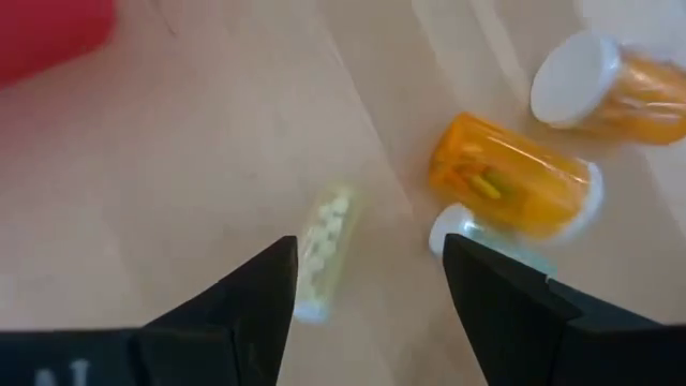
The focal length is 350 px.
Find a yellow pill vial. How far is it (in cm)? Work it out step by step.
Pixel: (319, 249)
Edge pixels: (301, 320), (341, 184)
Apparent size = √((341 - 301)² + (320 - 184)²) = 142 px
True size ≈ 6.9 cm
Distance = focal length × true size / apparent size = 350 × 6.9 / 142 = 17.0 cm
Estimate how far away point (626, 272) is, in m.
0.196
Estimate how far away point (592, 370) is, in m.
0.051
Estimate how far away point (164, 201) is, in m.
0.164
